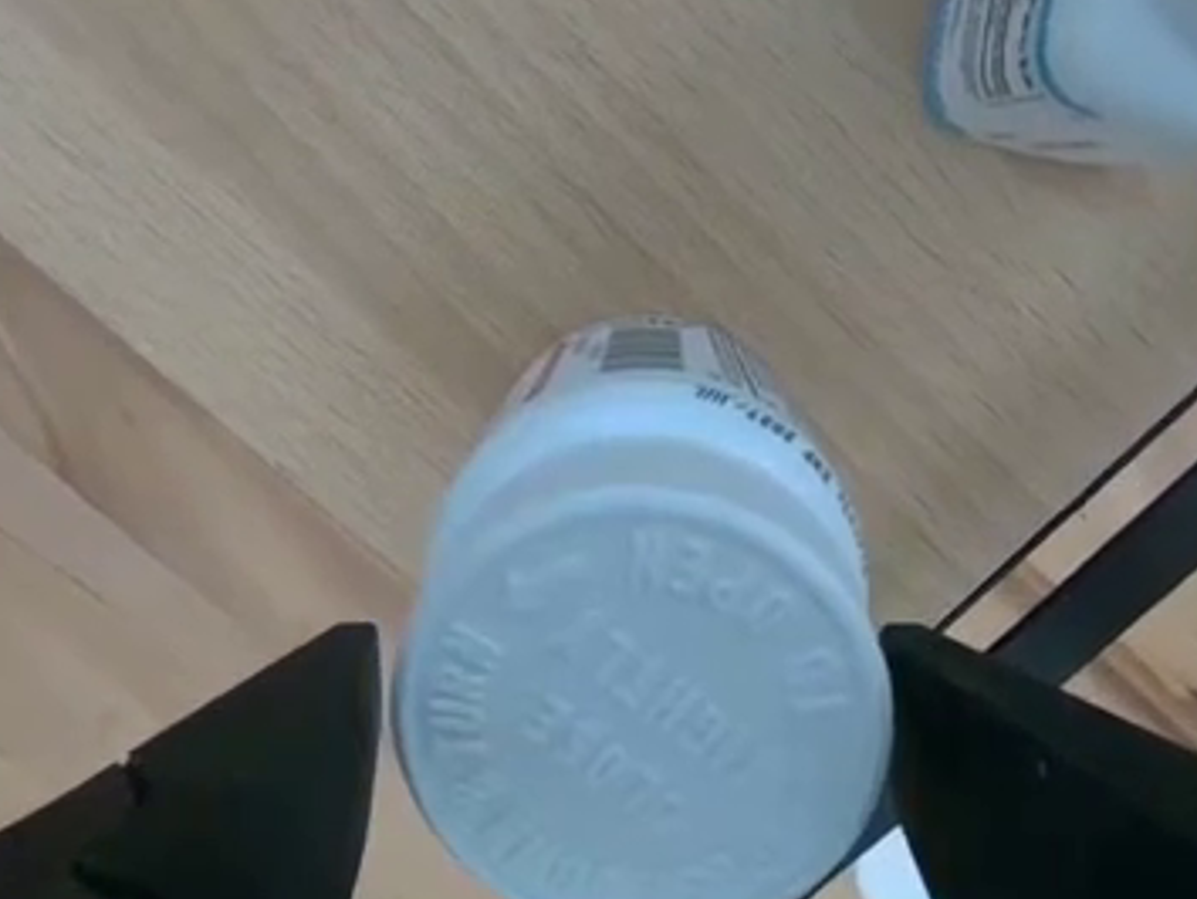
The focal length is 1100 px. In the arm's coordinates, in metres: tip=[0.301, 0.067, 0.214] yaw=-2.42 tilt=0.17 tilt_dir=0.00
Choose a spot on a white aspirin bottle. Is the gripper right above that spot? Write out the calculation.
White aspirin bottle: at (637, 674)
Going straight down, the gripper lands at: (637, 664)
Gap right in the image ≈ 0.001 m
Gap up in the image ≈ 0.007 m
Image right, in the arm's axes = (cos(yaw), sin(yaw)) = (cos(-2.42), sin(-2.42)) = (-0.751, -0.661)
Image up, in the arm's axes = (-sin(yaw), cos(yaw)) = (0.661, -0.751)
Move = gap right · image right + gap up · image up = 0.001 · (-0.751, -0.661) + 0.007 · (0.661, -0.751) = (0.004, -0.006) m
Target = tip + move = (0.301, 0.067) + (0.004, -0.006) = (0.305, 0.061) m
Distance to move = √(0.004² + (-0.006)²) = 0.007 m
Lined up (within 0.02 m)? 0.007 < 0.02, so yes
